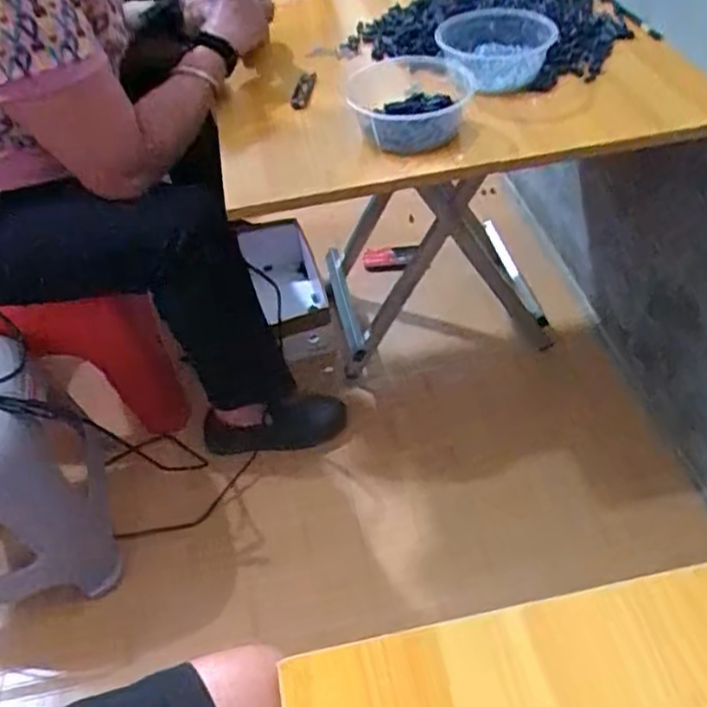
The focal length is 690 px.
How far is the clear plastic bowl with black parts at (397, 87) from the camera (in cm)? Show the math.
Edges: (345, 93), (474, 93)
Physical span ≈ 16.3 cm
Apparent span = 474 − 345 = 129 px
Depth = focal length × physical span / apparent span = 690 × 16.3 / 129 = 87.2 cm
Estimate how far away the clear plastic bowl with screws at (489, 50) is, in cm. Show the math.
Edges: (434, 36), (559, 36)
Physical span ≈ 16.0 cm
Apparent span = 559 − 434 = 125 px
Depth = focal length × physical span / apparent span = 690 × 16.0 / 125 = 88.3 cm
